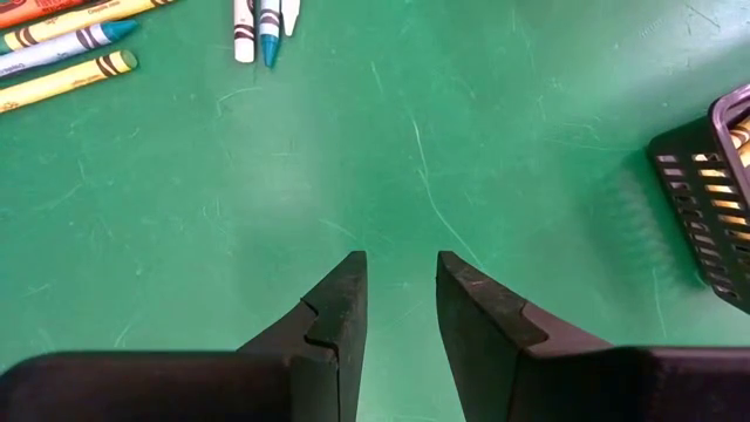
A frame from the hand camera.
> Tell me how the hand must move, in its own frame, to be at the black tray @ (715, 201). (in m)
right: 0.130 m, up: 0.004 m, forward: 0.050 m
